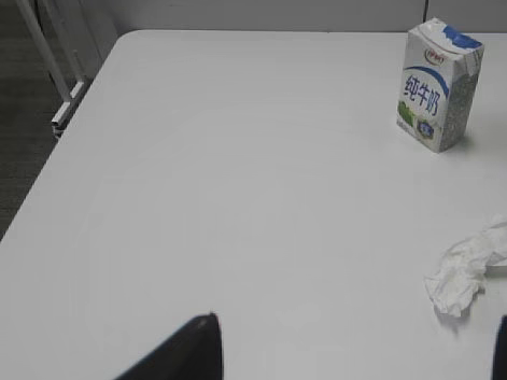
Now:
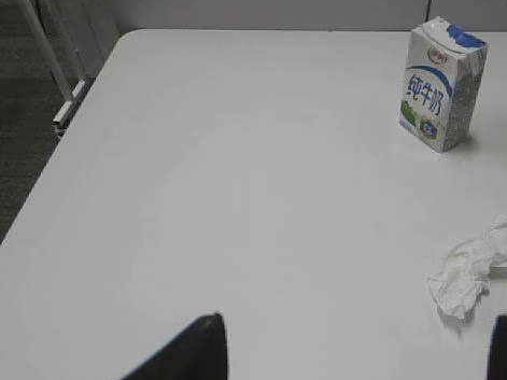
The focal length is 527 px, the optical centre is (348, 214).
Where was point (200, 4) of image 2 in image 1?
[198, 5]
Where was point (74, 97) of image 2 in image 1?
[73, 98]
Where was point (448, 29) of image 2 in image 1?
[444, 30]
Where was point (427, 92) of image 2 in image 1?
[424, 92]
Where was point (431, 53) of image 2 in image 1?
[427, 54]
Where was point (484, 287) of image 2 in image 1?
[481, 286]
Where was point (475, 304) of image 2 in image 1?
[471, 302]
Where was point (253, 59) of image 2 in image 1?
[251, 60]
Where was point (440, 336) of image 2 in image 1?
[437, 335]
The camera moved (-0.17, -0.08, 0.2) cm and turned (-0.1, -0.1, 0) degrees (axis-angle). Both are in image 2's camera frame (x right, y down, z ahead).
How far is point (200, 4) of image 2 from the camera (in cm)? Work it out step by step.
Same point in image 1: (198, 5)
Lens distortion: small
With the camera's turn undone = (198, 5) rotated by (0.1, 0.1, 0) degrees = (199, 4)
Disparity in x = 199 − 200 = -1 px, too small to triangulate
Depth ≈ 68.1 cm
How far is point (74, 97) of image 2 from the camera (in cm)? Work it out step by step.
Same point in image 1: (73, 98)
Lens distortion: small
With the camera's turn undone = (73, 98) rotated by (0.1, 0.1, 0) degrees = (74, 97)
Disparity in x = 74 − 74 = 0 px, too small to triangulate
Depth ≈ 139.2 cm
